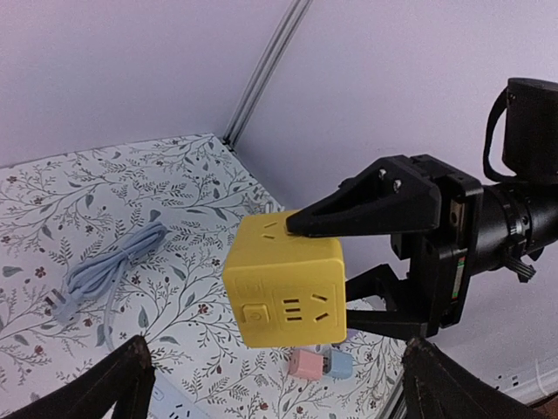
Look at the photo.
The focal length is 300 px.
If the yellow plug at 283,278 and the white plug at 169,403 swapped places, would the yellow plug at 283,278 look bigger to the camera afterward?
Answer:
No
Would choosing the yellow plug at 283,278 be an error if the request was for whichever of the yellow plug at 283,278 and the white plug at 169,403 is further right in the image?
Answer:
No
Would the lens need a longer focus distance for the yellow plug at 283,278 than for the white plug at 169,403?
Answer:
No
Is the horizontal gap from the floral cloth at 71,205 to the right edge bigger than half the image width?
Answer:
Yes
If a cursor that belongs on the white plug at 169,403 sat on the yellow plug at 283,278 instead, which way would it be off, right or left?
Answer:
Right
